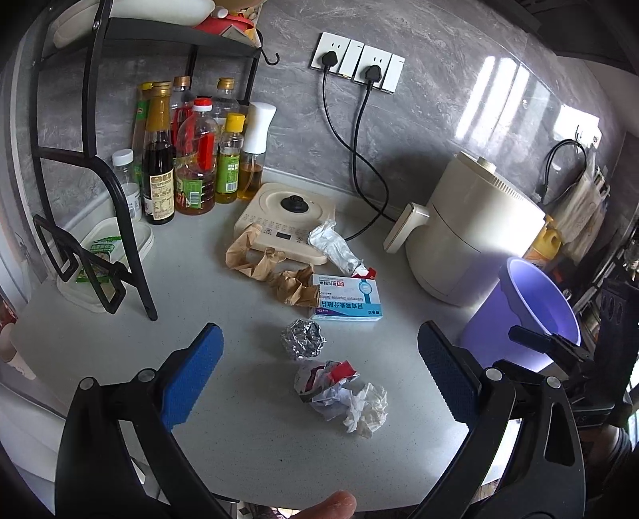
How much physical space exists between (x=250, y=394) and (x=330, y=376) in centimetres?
9.5

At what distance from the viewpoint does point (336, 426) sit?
0.23m

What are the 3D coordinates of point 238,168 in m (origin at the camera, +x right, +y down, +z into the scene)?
(-0.160, -0.174, 0.448)

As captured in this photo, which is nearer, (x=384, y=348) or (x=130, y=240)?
(x=130, y=240)

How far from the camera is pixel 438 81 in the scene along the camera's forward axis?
37.2 centimetres

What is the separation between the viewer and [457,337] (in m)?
0.38

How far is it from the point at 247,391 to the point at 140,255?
24.9cm

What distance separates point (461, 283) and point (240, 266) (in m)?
0.37

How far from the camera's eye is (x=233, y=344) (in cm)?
27.0

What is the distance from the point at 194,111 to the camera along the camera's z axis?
1.038ft

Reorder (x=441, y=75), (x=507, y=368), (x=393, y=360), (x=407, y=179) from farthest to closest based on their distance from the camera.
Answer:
(x=407, y=179) → (x=441, y=75) → (x=393, y=360) → (x=507, y=368)

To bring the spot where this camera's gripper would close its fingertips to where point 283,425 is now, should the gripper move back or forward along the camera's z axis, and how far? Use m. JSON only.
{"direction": "forward", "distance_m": 0.083}

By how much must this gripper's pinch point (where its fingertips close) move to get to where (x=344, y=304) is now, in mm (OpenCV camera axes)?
(36, 33, 206)

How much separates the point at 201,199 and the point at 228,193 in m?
0.07

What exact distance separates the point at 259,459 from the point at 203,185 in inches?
16.71

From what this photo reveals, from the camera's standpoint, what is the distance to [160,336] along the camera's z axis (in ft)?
0.79

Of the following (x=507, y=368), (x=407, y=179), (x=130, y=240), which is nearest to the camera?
(x=507, y=368)

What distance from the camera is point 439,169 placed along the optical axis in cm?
50.0

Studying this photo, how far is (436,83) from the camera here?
376 mm

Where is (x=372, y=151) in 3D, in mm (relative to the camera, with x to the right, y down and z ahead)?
(116, -231, 498)

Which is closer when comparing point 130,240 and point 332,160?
point 130,240

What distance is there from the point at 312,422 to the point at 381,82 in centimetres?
56.9

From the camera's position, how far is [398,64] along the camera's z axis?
14.14 inches

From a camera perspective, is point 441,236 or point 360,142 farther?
point 360,142

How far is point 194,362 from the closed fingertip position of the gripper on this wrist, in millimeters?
70

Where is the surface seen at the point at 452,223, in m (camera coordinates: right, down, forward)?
(0.225, -0.054, 0.369)

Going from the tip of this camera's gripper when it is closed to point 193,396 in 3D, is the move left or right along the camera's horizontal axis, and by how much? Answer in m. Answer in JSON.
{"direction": "left", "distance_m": 0.048}
